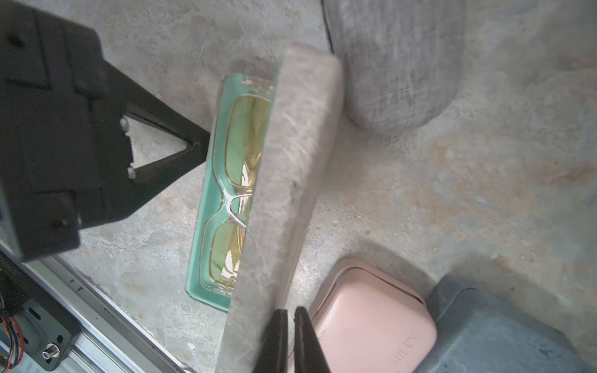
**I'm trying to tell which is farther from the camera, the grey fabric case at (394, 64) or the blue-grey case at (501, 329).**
The blue-grey case.

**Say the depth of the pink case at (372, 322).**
135 mm.

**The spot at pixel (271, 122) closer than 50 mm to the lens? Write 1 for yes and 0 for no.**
0

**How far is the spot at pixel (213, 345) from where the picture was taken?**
201 mm.

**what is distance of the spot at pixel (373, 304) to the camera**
133 mm.

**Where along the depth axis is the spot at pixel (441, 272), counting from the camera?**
155 mm.

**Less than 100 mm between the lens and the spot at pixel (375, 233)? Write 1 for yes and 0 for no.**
0

